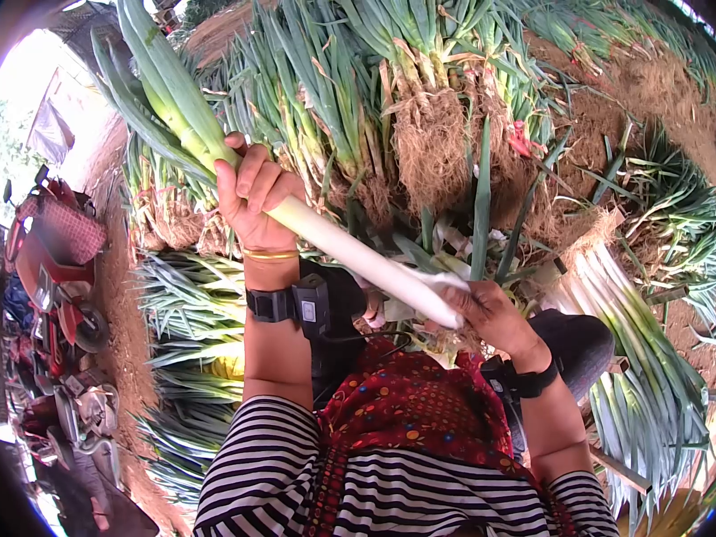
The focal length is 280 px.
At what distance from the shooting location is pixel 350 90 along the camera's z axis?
26.97 inches

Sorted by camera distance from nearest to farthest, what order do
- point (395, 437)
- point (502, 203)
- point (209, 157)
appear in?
point (209, 157) < point (395, 437) < point (502, 203)

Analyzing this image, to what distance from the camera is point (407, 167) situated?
631mm

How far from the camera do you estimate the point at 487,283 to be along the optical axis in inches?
10.79

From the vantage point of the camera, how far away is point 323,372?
1.476 ft

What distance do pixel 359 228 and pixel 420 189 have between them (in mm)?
236

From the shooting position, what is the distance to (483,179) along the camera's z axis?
0.585 metres

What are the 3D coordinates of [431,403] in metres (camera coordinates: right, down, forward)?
(0.105, 0.198, 0.358)

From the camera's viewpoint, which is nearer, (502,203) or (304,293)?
(304,293)

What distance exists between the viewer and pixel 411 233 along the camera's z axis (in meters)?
0.813

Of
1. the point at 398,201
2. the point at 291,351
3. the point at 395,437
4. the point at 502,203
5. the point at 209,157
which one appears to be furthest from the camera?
the point at 398,201

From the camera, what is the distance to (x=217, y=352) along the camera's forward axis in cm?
100.0

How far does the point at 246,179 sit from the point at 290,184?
0.040 metres

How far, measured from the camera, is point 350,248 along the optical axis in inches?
10.06

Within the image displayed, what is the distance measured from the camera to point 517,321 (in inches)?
9.97

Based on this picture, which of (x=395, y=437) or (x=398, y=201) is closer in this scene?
(x=395, y=437)

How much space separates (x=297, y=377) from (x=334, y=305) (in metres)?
0.195

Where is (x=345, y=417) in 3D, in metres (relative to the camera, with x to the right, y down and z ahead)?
(-0.022, 0.220, 0.362)

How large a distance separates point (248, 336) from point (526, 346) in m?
0.319

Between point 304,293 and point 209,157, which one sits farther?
point 304,293

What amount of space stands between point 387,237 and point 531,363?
60.0 centimetres

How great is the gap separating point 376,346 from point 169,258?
106.3 cm

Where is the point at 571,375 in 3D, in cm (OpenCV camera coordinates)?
(33.5, 17.5, 31.4)
